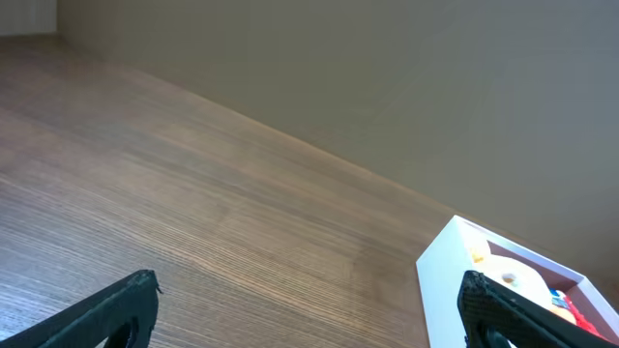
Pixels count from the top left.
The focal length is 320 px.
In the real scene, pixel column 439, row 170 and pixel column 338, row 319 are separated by 41.3 centimetres, point to point.
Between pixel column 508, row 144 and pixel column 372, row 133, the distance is 24.8 centimetres.
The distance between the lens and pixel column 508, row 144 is 57.3 centimetres.
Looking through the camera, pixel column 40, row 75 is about 44.2 centimetres away.
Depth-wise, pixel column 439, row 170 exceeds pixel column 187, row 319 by 37.0 centimetres.
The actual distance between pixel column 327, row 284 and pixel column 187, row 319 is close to 14.7 centimetres.
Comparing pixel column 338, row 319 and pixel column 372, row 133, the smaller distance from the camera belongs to pixel column 338, row 319.
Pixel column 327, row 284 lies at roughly 33.7 centimetres from the camera.
